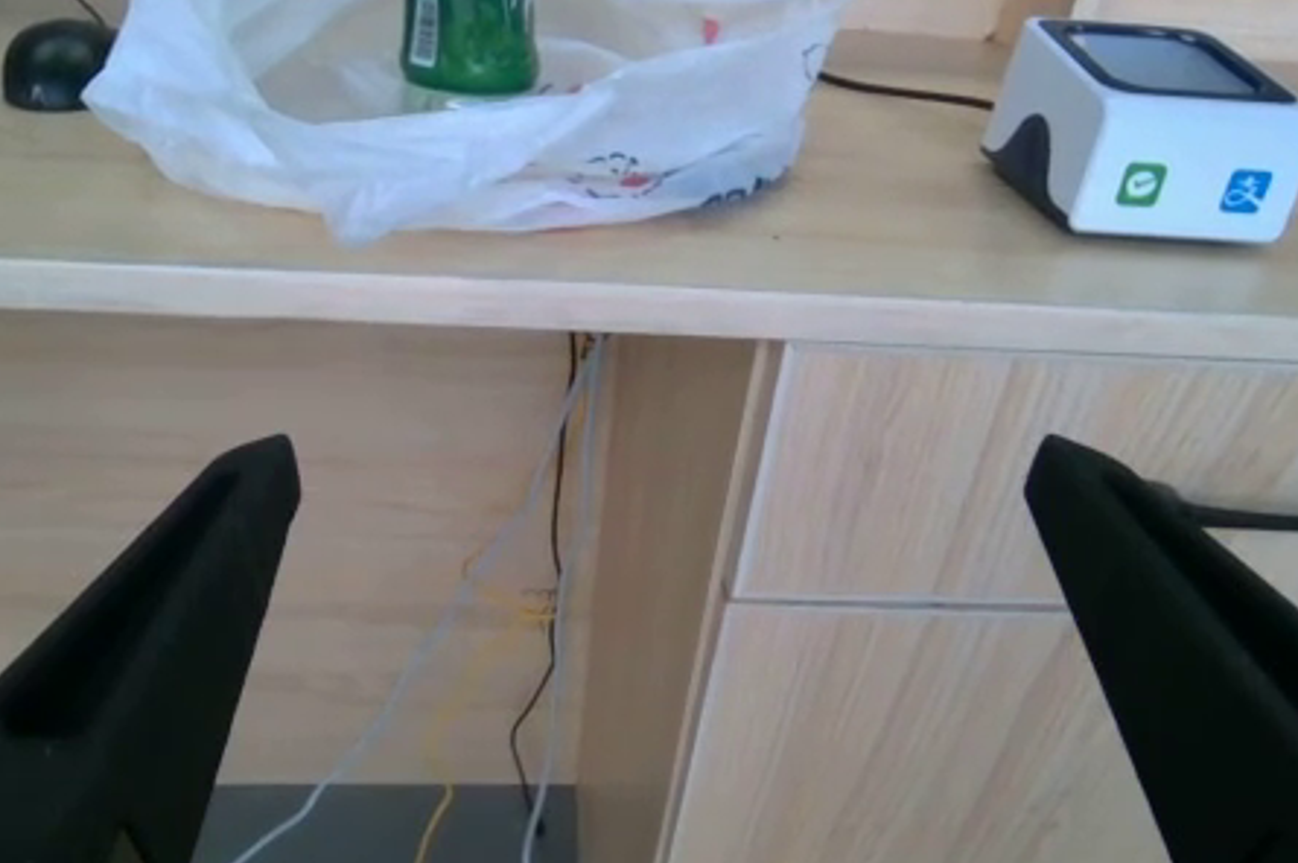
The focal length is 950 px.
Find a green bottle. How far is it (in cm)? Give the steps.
Location: (468, 51)
Edges: (406, 34), (532, 34)
Apparent span = 532 − 406 = 126 px
Actual span ≈ 5.7 cm
Distance = focal length × actual span / apparent span = 950 × 5.7 / 126 = 43.0 cm
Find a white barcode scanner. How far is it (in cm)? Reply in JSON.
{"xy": [1147, 138], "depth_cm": 35.0}
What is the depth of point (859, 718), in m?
0.46
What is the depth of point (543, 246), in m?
0.34
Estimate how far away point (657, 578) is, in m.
0.56
